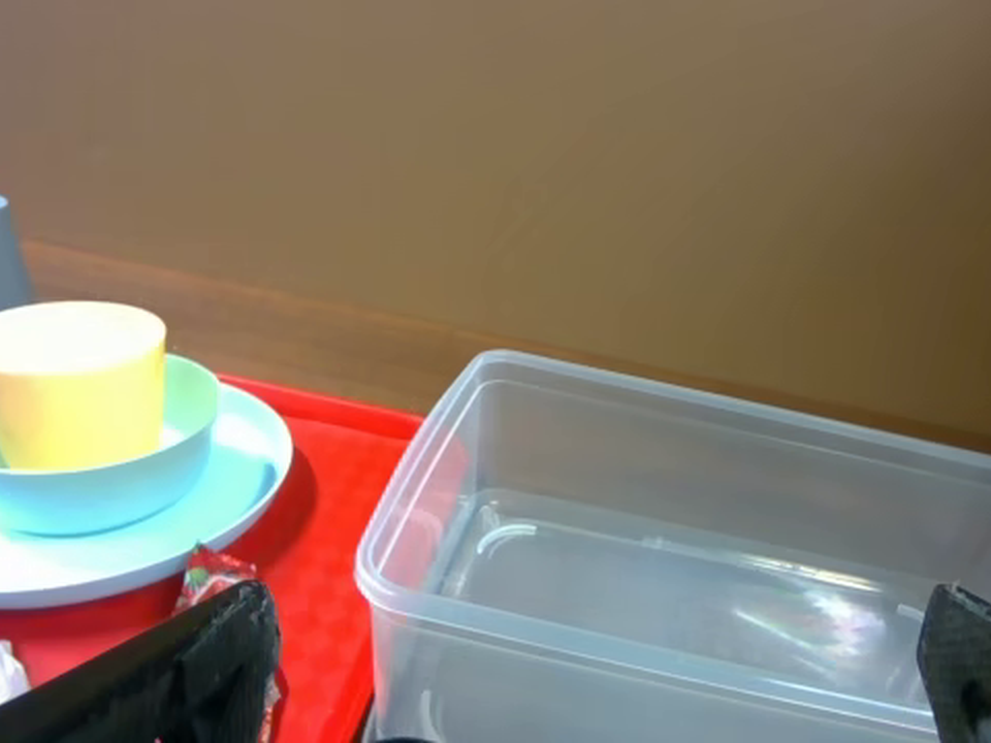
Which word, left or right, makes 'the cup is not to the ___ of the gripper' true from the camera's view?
Right
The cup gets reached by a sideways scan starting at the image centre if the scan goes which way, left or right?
Left
